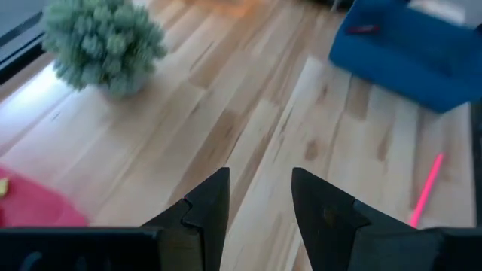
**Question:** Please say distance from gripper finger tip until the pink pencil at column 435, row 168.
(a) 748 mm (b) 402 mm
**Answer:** b

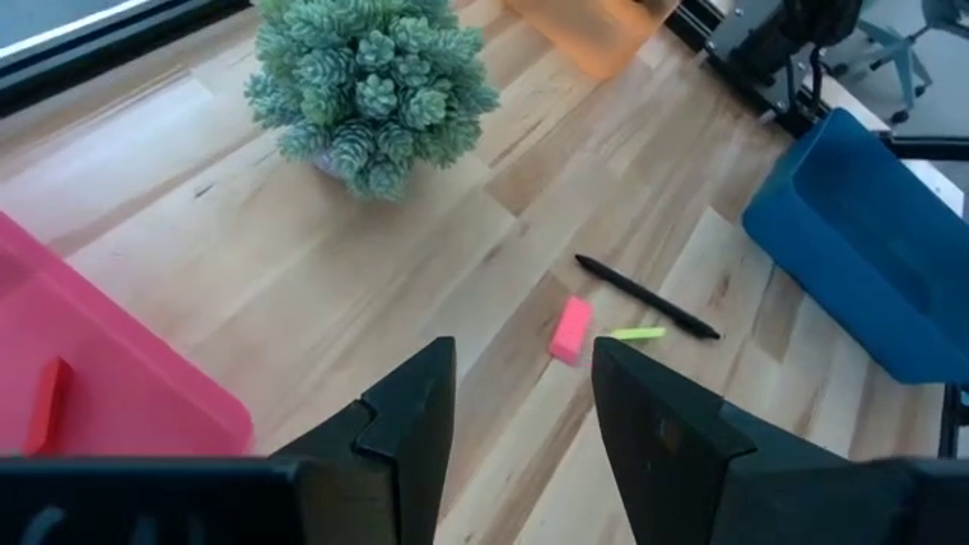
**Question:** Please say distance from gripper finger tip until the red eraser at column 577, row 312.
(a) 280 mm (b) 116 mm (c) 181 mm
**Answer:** a

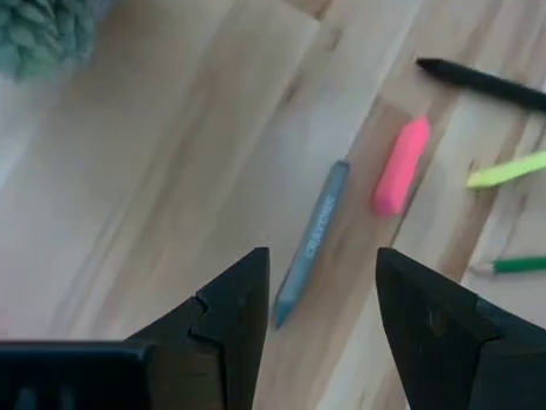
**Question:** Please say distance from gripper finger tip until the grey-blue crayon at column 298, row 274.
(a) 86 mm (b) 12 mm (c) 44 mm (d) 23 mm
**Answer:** a

